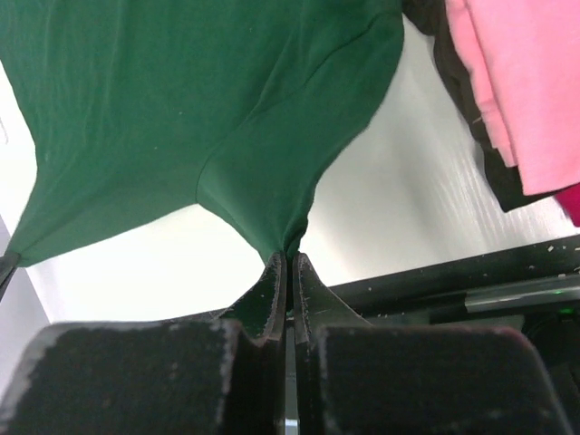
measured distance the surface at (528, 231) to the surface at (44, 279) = 0.782 meters.
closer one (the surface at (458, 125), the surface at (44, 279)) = The surface at (458, 125).
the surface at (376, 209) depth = 0.322 meters.
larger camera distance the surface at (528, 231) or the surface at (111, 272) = The surface at (111, 272).
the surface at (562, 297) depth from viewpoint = 0.259 meters.
